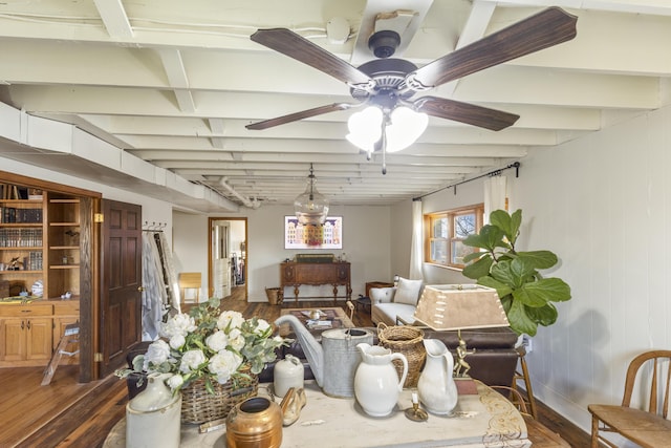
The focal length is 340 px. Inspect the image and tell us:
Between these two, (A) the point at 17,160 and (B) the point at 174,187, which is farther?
(B) the point at 174,187

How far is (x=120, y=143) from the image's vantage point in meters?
2.72

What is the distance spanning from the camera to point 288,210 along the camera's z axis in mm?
7461

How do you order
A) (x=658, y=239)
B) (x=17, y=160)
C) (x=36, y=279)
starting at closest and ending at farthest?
(x=658, y=239)
(x=17, y=160)
(x=36, y=279)

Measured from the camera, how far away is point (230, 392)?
129 cm

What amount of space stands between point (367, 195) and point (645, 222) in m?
4.12

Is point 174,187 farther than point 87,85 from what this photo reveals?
Yes

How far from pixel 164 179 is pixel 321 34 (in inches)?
117

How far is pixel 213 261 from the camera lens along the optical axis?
7.34 meters

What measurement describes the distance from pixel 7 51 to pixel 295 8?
136 centimetres

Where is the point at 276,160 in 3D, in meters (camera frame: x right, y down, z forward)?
(-0.57, -0.62, 3.28)

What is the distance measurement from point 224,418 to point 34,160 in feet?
8.15

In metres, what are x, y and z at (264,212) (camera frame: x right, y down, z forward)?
(-1.54, -0.25, 7.42)

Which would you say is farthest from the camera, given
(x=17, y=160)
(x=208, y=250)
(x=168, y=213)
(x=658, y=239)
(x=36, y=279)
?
(x=208, y=250)

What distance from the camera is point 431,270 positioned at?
555 centimetres

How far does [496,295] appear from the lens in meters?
1.25

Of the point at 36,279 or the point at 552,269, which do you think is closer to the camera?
the point at 552,269

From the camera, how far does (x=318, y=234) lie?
7523mm

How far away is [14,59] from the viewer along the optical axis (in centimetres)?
156

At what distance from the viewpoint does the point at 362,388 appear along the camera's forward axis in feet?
4.16

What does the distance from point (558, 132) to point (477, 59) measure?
7.56 ft

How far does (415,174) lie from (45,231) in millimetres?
4212

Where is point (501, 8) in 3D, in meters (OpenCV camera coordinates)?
(0.66, -0.85, 1.35)
